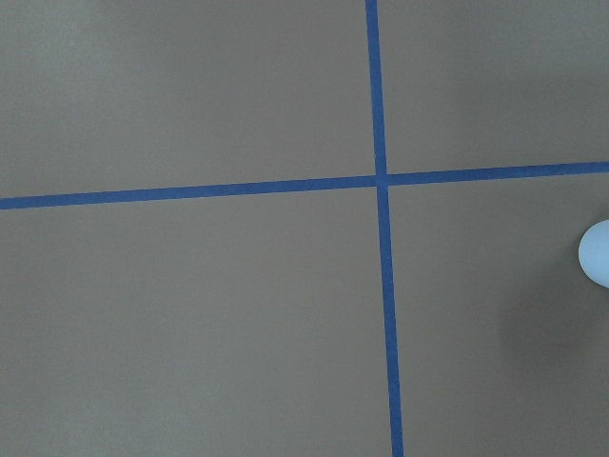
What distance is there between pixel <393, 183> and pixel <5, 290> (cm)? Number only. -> 36.4
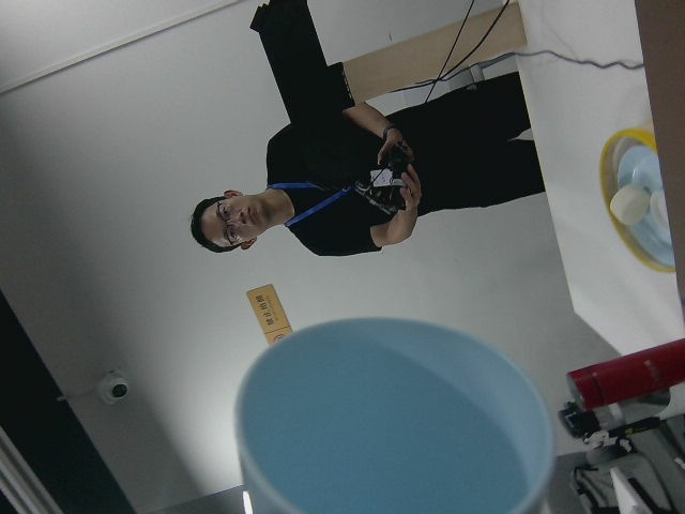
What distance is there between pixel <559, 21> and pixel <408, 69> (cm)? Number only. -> 31.8
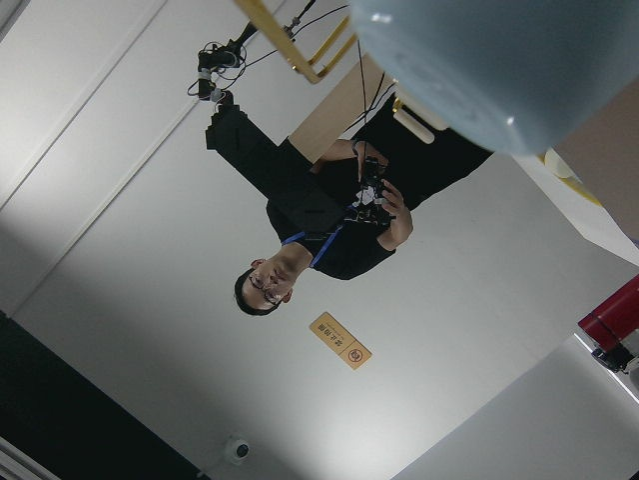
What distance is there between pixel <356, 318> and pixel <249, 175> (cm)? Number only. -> 170.5
